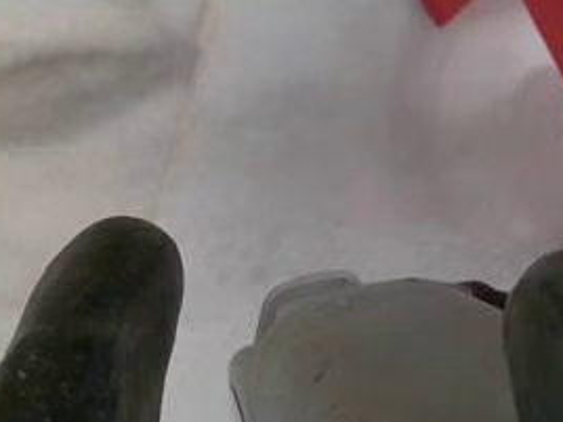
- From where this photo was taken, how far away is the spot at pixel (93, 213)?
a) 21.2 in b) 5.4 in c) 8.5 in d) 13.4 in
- a) 21.2 in
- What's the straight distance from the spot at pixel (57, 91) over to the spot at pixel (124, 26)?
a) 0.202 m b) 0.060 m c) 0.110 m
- b) 0.060 m
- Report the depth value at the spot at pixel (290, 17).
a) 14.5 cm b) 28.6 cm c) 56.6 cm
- c) 56.6 cm
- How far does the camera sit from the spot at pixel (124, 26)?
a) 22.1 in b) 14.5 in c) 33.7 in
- a) 22.1 in
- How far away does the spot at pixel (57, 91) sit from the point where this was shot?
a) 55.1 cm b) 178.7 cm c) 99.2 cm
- a) 55.1 cm
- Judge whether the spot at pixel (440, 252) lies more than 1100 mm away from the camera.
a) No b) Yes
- a) No
